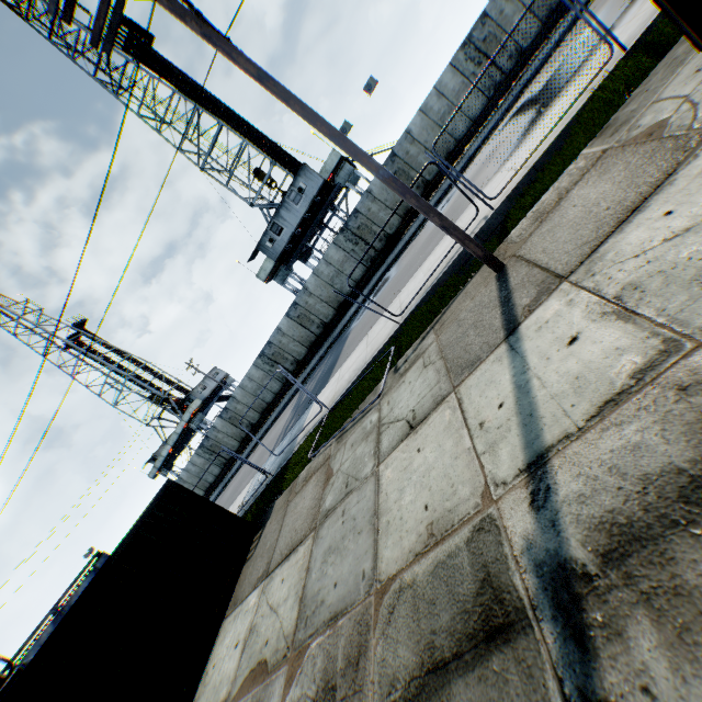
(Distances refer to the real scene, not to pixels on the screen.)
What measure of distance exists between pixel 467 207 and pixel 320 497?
383 inches

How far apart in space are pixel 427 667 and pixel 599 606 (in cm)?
160

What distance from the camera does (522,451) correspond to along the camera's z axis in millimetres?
3418

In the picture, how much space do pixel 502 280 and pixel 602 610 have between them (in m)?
4.89

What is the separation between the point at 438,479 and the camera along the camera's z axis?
14.1 ft

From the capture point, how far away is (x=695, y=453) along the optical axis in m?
2.20

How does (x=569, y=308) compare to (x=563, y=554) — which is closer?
(x=563, y=554)

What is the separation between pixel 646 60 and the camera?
6.11 m

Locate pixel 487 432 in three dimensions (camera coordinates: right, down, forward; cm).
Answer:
(157, 94, 403)

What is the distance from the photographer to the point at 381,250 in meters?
22.5

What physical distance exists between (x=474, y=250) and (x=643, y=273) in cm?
302

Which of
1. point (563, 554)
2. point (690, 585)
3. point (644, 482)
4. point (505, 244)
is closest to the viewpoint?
point (690, 585)

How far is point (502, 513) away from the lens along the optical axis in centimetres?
319

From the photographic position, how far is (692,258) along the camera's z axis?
304 centimetres

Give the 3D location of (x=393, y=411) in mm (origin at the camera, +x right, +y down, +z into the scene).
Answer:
(817, 1178, 6793)

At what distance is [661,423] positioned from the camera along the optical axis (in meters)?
2.47

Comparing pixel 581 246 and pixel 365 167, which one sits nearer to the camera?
pixel 581 246

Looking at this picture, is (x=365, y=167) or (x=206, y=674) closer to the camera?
(x=365, y=167)

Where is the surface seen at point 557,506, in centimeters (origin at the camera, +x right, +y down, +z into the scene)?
(164, 123, 278)

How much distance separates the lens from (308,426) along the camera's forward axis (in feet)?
42.3

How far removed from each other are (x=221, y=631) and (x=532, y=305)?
9425 mm

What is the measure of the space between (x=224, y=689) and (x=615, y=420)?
7.57m

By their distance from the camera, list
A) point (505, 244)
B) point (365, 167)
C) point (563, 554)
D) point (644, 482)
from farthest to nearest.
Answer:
point (505, 244)
point (365, 167)
point (563, 554)
point (644, 482)
